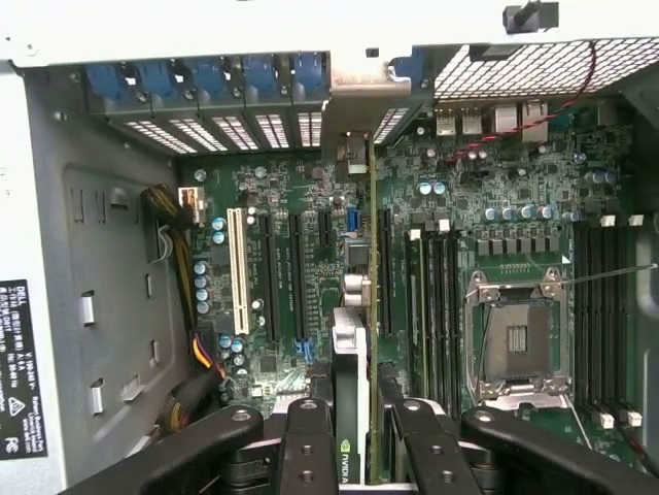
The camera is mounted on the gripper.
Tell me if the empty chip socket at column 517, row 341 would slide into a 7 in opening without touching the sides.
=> yep
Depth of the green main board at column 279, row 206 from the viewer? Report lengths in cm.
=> roughly 28.6 cm
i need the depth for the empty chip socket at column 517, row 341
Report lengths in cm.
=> roughly 29.6 cm
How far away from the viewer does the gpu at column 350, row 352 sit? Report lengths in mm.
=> roughly 132 mm
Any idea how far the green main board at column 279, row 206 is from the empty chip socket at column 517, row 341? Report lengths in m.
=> roughly 0.199 m
